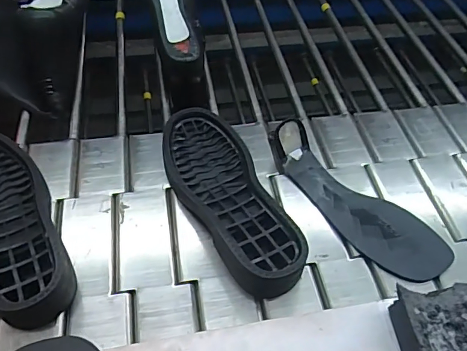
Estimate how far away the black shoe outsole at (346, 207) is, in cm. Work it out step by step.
Endpoints: (268, 137), (438, 275)
Actual size ≈ 25.5 cm
Size in pixels = √((438 − 268)² + (275 − 137)²) = 219 px
Focal length ≈ 430 px
Depth = focal length × actual size / size in pixels = 430 × 25.5 / 219 = 50.1 cm
